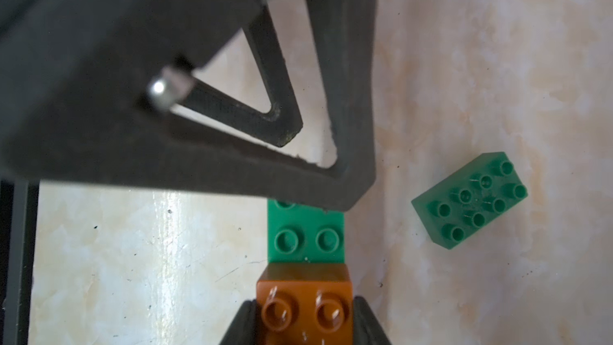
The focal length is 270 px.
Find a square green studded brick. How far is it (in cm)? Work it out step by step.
Position in the image: (482, 190)
Endpoints: (425, 228), (514, 169)
Size in the image = √((514 − 425)² + (228 − 169)²) = 107 px
Actual size ≈ 6.6 cm
Distance = focal length × actual size ÷ size in the image = 270 × 6.6 ÷ 107 = 16.7 cm
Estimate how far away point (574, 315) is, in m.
0.20
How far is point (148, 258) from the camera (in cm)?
18.0
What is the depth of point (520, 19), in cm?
20.4
